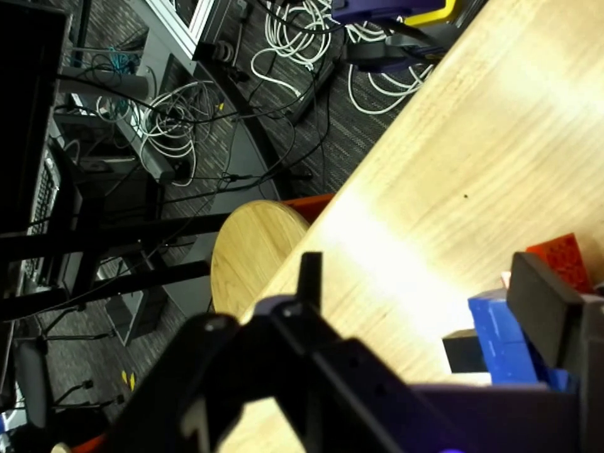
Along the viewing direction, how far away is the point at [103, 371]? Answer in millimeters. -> 3050 mm
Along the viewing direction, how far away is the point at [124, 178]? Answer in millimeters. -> 2119 mm
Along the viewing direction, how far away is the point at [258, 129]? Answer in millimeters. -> 1566 mm
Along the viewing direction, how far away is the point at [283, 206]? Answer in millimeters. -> 786 mm
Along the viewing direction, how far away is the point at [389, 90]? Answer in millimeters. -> 1346 mm
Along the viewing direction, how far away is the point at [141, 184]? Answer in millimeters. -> 2172 mm
